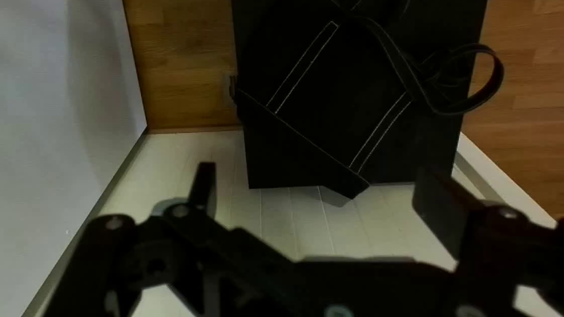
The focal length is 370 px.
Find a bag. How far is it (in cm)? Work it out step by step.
Pixel: (338, 96)
Edges: (267, 10), (419, 131)
Span in the image = sqrt((419 - 267)^2 + (131 - 10)^2) = 194 px
Actual span: about 45.5 cm
Distance = focal length * actual span / span in the image = 370 * 45.5 / 194 = 86.8 cm
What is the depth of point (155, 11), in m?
1.264
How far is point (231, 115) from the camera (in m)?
1.465
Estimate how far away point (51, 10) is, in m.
0.831
